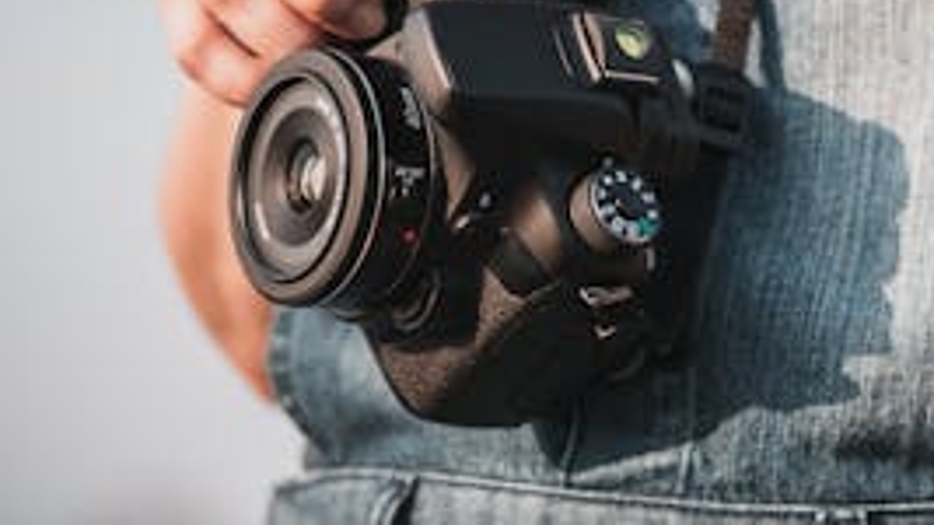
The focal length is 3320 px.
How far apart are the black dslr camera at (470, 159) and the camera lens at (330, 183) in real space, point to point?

Around 4cm.

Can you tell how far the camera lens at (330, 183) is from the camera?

Depth: 80cm.

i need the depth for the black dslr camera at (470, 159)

Around 79cm.

